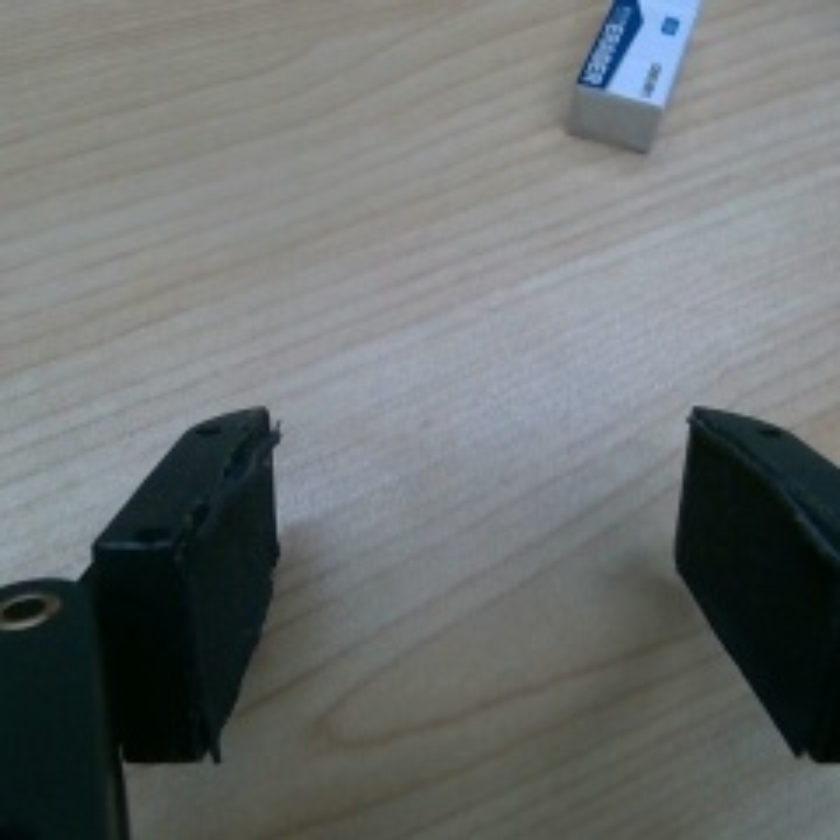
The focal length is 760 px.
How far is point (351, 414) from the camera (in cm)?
12.3
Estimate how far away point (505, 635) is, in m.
0.106
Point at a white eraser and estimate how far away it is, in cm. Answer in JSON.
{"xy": [631, 71], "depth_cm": 14.8}
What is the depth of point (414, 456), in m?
0.119
